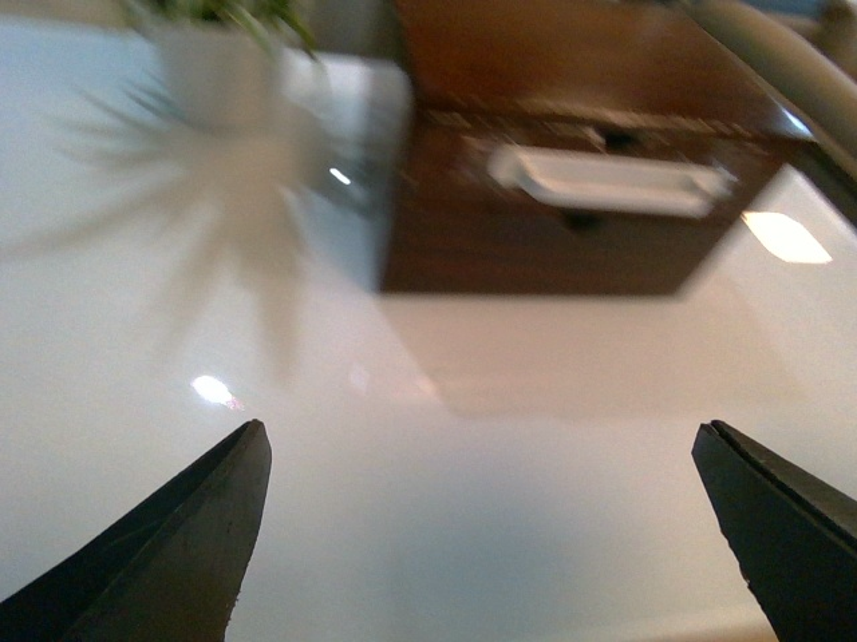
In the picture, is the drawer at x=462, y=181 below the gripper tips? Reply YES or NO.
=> NO
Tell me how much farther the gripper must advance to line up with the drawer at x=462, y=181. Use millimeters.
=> 306
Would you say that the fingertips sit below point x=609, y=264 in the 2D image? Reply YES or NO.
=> YES
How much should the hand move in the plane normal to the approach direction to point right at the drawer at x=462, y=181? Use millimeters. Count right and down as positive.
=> 16, 30
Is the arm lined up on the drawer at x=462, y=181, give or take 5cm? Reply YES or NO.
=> YES
